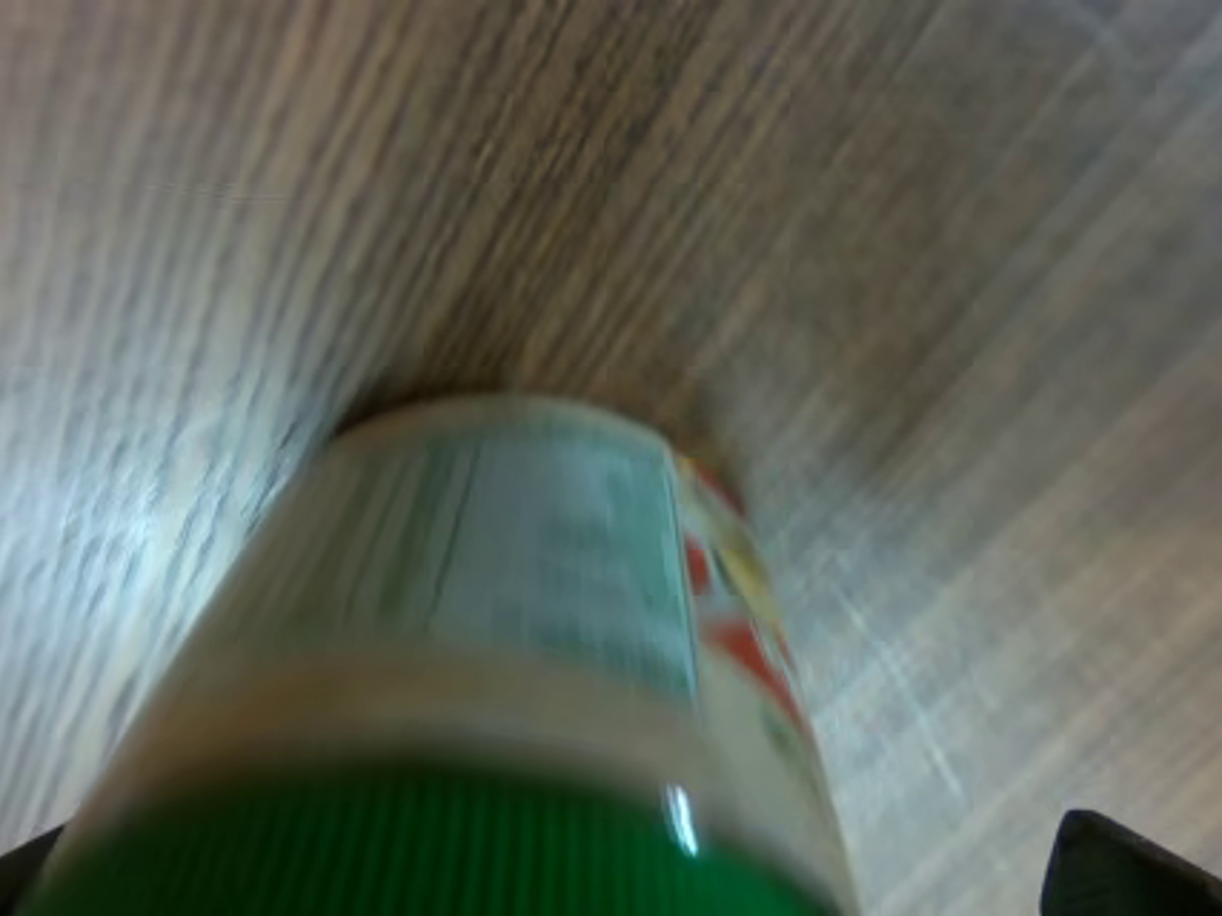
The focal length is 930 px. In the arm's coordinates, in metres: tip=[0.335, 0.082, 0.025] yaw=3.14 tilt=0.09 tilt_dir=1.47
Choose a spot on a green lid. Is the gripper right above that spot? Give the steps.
Green lid: at (362, 897)
Where the gripper would land: (601, 628)
Error right in the picture ≈ -0.013 m
Error up in the picture ≈ 0.031 m, after correcting for the viewing angle (in raw pixels, the point is below the landing spot)
Picture right, in the arm's axes = (cos(yaw), sin(yaw)) = (cos(3.14), sin(3.14)) = (-1.000, 0.002)
Picture up, in the arm's axes = (-sin(yaw), cos(yaw)) = (-0.002, -1.000)
Move = error right × picture right + error up × picture up = -0.013 × (-1.000, 0.002) + 0.031 × (-0.002, -1.000) = (0.013, -0.031) m
Goal = tip + move = (0.335, 0.082) + (0.013, -0.031) = (0.348, 0.051) m
Length of the move = √(0.013² + (-0.031)²) = 0.034 m
Lined up (within 0.02 m)? 0.034 ≥ 0.02, so no
